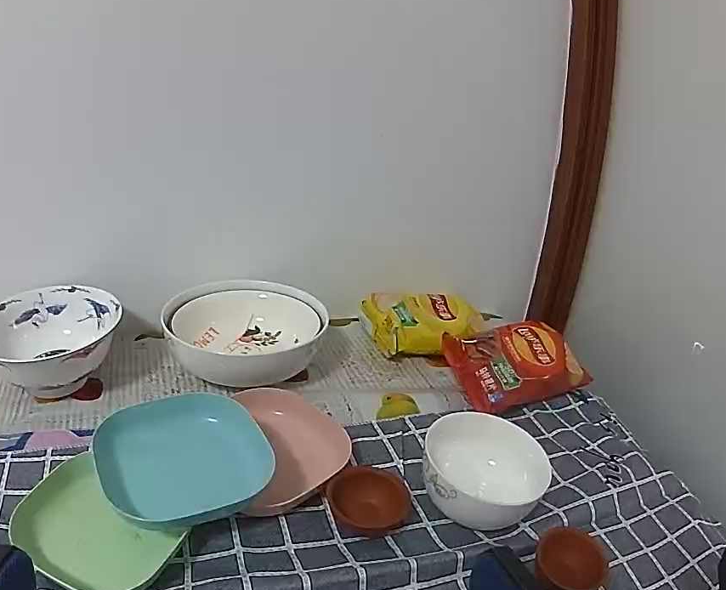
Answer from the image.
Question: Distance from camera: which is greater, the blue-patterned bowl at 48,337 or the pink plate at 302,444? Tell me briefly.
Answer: Farther: the blue-patterned bowl

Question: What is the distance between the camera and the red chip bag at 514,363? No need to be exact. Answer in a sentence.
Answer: It's roughly 62 cm from the lens.

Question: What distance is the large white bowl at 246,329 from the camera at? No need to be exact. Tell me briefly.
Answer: About 67 cm.

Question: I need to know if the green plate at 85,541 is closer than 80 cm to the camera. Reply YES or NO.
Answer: YES

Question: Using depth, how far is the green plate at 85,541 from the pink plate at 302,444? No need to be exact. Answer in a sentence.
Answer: The distance is about 23 cm.

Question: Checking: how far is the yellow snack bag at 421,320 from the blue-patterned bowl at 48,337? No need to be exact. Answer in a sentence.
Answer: It comes to 48 cm.

